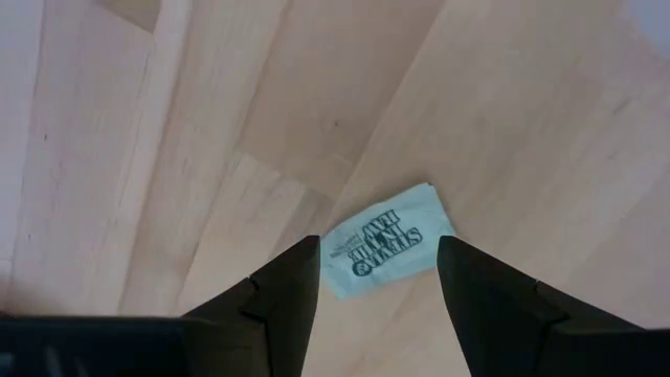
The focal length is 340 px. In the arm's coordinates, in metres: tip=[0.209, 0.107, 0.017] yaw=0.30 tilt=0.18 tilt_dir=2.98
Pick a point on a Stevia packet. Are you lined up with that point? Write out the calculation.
Stevia packet: at (386, 243)
Spot straight below the gripper: (375, 219)
Gap right in the picture ≈ 0.005 m
Gap up in the picture ≈ -0.010 m
Picture right, in the arm's axes = (cos(yaw), sin(yaw)) = (cos(0.30), sin(0.30)) = (0.955, 0.296)
Picture up, in the arm's axes = (-sin(yaw), cos(yaw)) = (-0.296, 0.955)
Move = gap right × picture right + gap up × picture up = 0.005 × (0.955, 0.296) + (-0.010) × (-0.296, 0.955) = (0.008, -0.008) m
Target = tip + move = (0.209, 0.107) + (0.008, -0.008) = (0.217, 0.099) m
Distance to move = √(0.008² + (-0.008)²) = 0.011 m
Lined up (within 0.02 m)? 0.011 < 0.02, so yes
